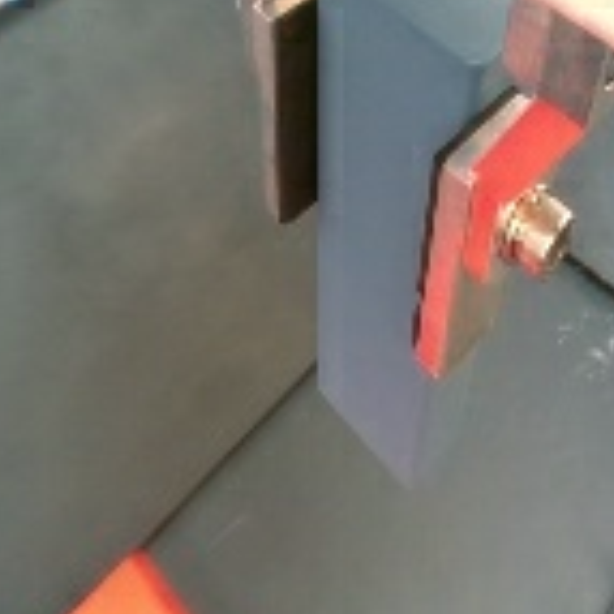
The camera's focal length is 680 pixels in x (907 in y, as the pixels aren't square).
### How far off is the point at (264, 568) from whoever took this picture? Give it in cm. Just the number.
37.0

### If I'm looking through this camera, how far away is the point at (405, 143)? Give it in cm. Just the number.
13.6

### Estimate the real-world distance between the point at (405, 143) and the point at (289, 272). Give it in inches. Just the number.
11.6

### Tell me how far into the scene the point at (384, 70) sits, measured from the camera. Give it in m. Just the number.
0.132

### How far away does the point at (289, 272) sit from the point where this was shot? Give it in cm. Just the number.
42.8

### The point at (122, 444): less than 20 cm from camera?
no

